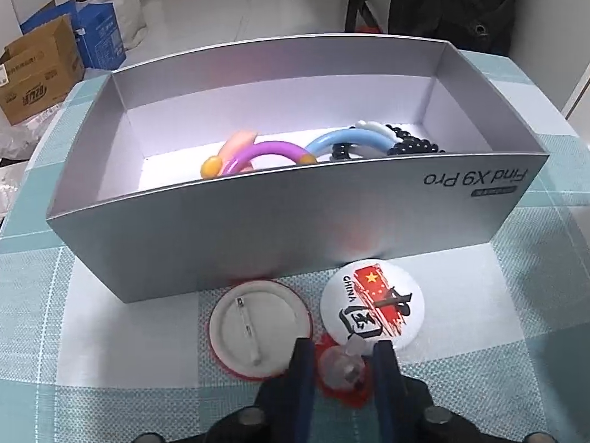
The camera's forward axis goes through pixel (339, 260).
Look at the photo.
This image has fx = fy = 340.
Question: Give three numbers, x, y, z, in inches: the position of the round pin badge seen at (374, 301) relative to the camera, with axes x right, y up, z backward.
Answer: [0.5, -0.5, -5.3]

